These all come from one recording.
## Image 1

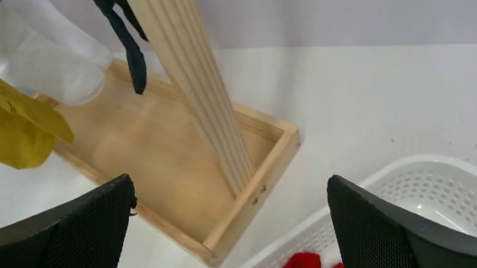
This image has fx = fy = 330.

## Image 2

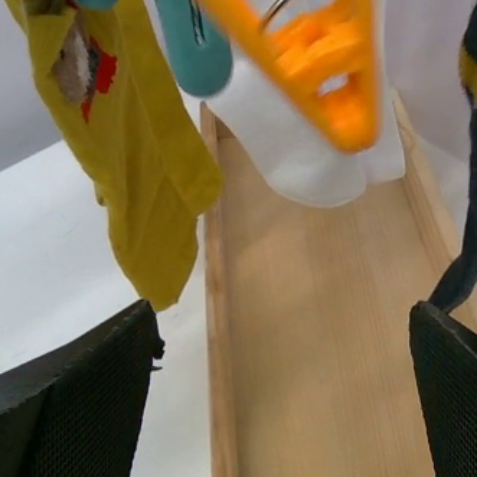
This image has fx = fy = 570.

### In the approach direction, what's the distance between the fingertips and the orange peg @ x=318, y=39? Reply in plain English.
Estimated 1.5 cm.

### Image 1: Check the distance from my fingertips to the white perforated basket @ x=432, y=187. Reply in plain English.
35.5 cm in a straight line.

